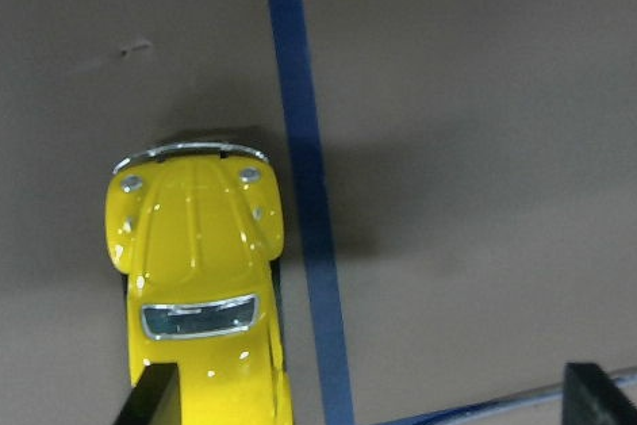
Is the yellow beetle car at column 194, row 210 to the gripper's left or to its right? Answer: Should be left.
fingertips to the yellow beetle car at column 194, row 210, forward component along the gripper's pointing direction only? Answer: About 0.4 inches, forward only.
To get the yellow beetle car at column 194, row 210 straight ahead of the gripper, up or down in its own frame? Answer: Go up.
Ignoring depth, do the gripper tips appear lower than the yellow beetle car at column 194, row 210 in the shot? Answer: Yes.
